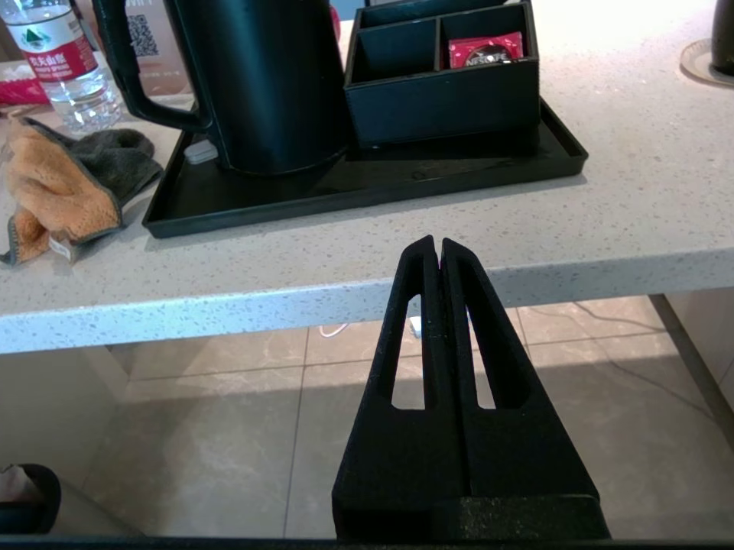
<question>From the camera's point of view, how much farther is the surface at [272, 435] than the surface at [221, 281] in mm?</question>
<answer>About 894 millimeters.</answer>
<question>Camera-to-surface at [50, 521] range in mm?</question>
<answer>I'd say 876 millimeters.</answer>
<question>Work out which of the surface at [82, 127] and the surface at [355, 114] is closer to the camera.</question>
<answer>the surface at [355, 114]</answer>
